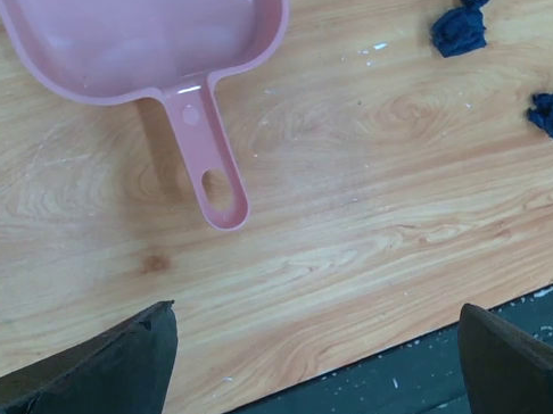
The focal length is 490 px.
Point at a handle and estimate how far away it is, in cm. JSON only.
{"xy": [189, 104], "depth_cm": 26.0}
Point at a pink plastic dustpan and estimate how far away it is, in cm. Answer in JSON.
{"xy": [122, 39], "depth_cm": 26.8}
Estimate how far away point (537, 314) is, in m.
0.415
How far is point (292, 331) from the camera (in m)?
0.345
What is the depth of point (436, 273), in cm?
37.3
